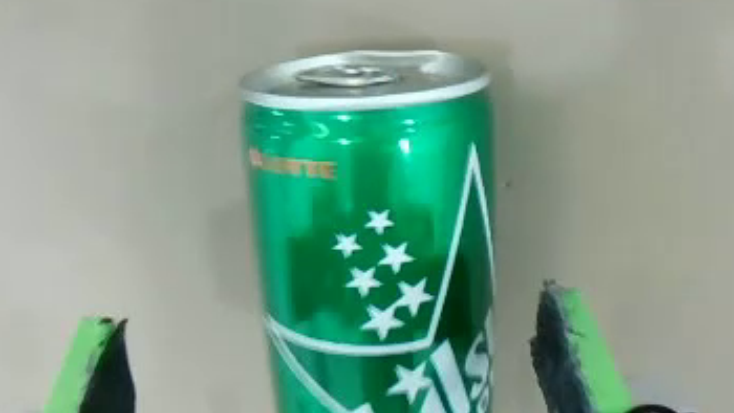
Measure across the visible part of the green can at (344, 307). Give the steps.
True span: about 4.9 cm
Edge pixels: (265, 309), (491, 305)
Apparent span = sqrt((491 - 265)^2 + (309 - 305)^2) = 226 px
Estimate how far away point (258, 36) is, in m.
0.190
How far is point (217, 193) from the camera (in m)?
0.206
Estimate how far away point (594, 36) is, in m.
0.167
